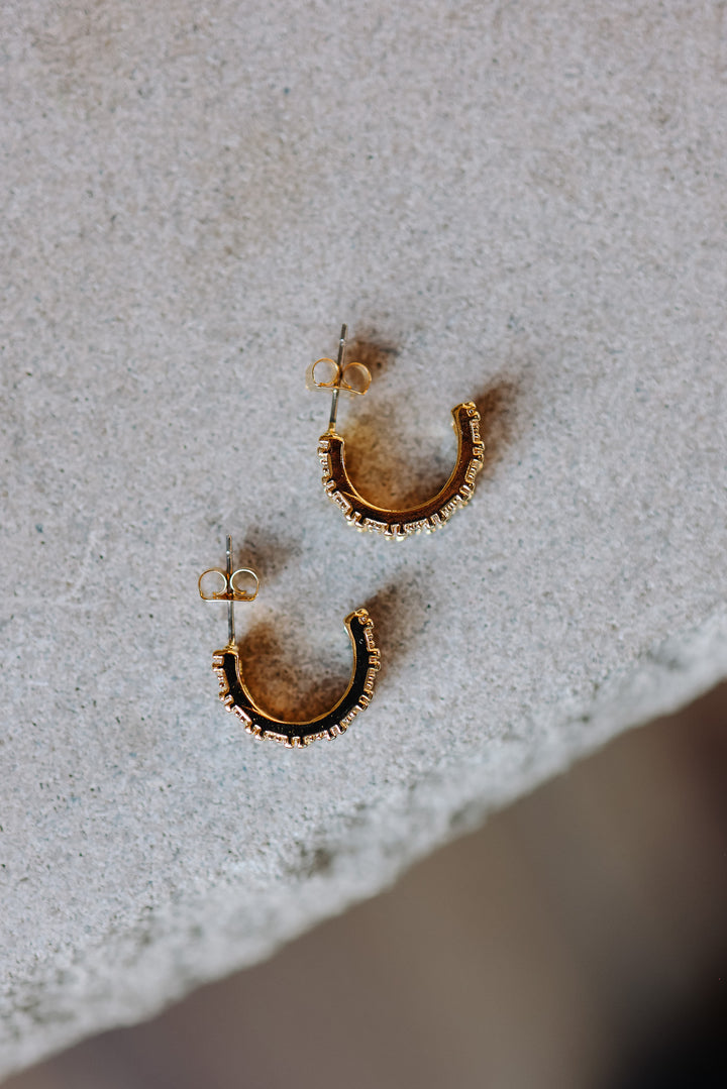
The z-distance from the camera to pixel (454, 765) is 103 mm.
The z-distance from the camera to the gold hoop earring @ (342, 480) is 98 mm.
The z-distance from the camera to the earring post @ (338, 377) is 98 mm.
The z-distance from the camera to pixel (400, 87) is 100 mm.
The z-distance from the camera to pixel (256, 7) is 100 mm.
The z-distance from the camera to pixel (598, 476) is 103 mm.
